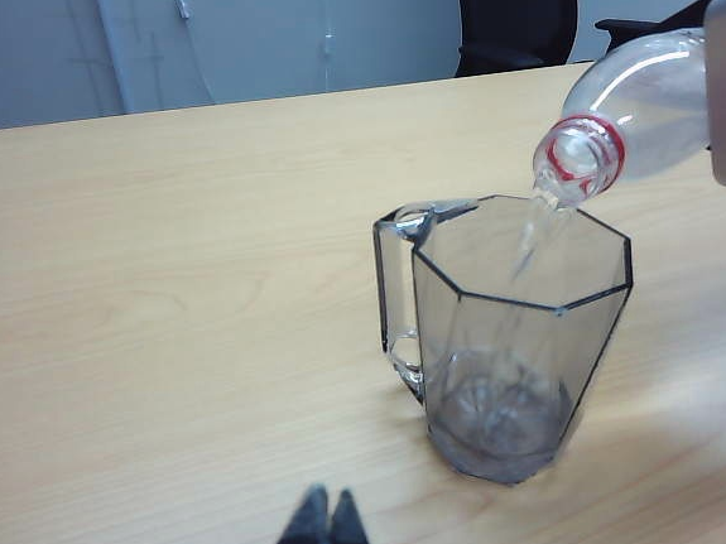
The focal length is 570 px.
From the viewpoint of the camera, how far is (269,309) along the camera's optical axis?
0.352m

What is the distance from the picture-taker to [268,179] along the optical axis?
1.673 feet

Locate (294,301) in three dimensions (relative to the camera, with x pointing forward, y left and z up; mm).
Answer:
(359, 42, -18)

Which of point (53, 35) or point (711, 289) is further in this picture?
point (53, 35)

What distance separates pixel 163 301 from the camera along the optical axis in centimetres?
36.3

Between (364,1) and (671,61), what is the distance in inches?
69.84

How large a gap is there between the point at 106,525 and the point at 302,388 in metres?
0.103

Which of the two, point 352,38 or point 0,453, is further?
point 352,38

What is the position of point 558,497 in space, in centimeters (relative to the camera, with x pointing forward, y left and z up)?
(23.7, -8.2, -9.5)

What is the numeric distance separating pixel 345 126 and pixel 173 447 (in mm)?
428

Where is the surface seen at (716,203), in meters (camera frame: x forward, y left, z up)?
(0.452, -0.284, 0.055)

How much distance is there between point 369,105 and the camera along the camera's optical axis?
0.675 m

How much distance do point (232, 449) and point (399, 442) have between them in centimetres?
7.7

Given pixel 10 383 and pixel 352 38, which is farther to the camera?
pixel 352 38

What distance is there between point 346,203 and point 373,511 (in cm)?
28.0

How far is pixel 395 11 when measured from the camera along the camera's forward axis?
185.9cm

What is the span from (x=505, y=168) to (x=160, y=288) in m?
0.314

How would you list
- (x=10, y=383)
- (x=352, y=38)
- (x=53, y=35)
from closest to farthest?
(x=10, y=383), (x=53, y=35), (x=352, y=38)

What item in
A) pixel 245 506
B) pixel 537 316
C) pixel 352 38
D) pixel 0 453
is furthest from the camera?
pixel 352 38

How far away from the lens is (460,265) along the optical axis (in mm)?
249

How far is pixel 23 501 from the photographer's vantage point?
24.7cm

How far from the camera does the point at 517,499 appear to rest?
23.7 centimetres

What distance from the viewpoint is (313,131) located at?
605 mm
